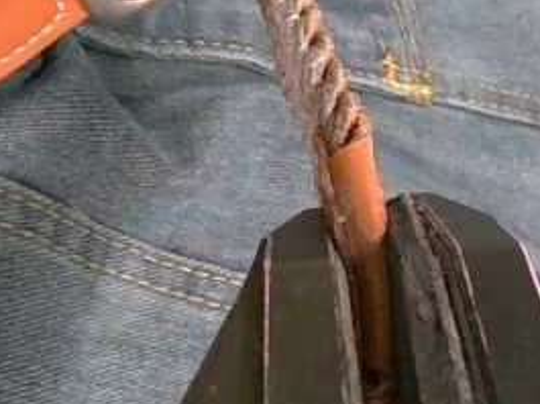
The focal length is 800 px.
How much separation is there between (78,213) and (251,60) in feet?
0.185

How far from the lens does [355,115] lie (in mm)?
85

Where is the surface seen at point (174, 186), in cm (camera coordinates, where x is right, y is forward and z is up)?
(-2.1, 18.2, 0.4)

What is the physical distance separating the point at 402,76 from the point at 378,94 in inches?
0.44

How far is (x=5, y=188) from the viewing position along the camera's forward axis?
16.4cm

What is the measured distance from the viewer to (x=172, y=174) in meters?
0.182

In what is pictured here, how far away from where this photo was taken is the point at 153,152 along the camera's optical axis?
18.0cm

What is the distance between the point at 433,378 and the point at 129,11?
0.116 m

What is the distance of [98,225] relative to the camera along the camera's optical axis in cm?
17.3

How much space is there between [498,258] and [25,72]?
123 millimetres

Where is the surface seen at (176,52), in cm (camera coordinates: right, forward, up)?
(-2.2, 19.0, 3.5)

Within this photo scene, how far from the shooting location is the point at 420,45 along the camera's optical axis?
23.1 cm

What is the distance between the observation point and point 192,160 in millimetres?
184

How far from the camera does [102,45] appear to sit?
0.596 ft

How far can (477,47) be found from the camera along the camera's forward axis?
0.796ft

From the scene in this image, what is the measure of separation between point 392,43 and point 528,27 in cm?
6.0

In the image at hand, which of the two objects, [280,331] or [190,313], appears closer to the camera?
[280,331]

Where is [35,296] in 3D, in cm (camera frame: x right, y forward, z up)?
(-4.6, 16.2, -1.9)

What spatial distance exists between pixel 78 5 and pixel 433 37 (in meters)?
0.118
